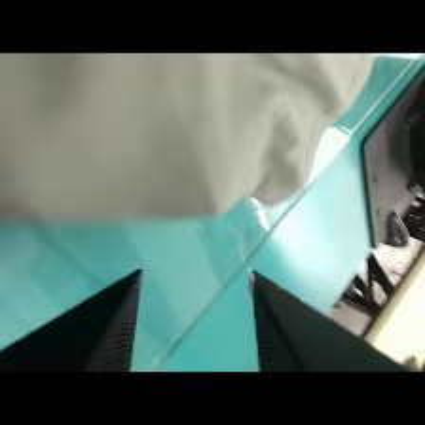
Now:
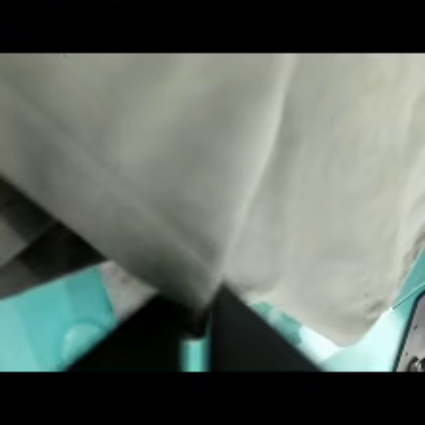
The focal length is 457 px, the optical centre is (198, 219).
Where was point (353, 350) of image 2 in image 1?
[308, 240]
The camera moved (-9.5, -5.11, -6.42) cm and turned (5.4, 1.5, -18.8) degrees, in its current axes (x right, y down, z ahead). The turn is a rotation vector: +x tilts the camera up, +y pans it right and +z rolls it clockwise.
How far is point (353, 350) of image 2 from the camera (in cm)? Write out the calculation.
Match in image 1: (308, 240)
Lens distortion: small
Without the rotation = (308, 240) rotated by (-5.4, -1.5, 18.8) degrees = (277, 315)
Parallax in x = 277 - 353 = -76 px
Pixels from centre = 277 - 198 = 79 px
Depth = (focal length * move right - pixels from centre * move ahead) / parallax = (457 * (-9.5) - 79 * (-6.42)) / (-76) = (-4341.5 - (-507.18)) / (-76) = -3834.32 / (-76) = 50.5 cm
